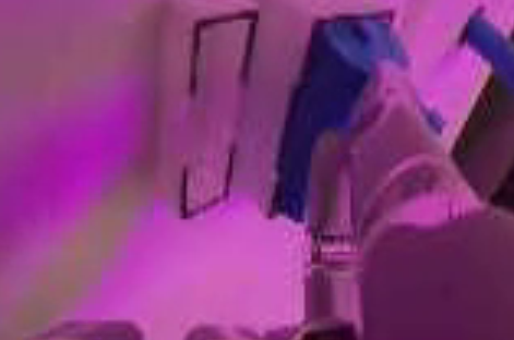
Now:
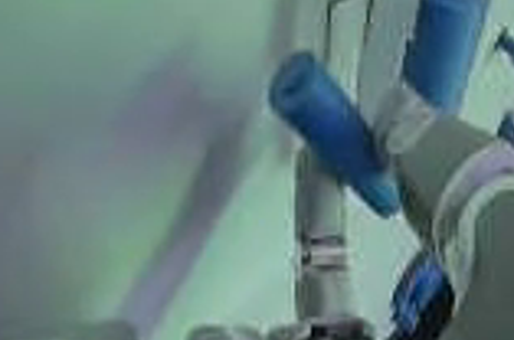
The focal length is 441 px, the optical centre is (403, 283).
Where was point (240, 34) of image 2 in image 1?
[100, 42]
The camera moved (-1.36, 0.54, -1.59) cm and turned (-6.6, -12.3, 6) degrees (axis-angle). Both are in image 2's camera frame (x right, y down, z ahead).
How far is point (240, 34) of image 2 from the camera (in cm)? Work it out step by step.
In image 1: (100, 42)
Lens distortion: too large to triangulate
Depth ≈ 11.0 cm
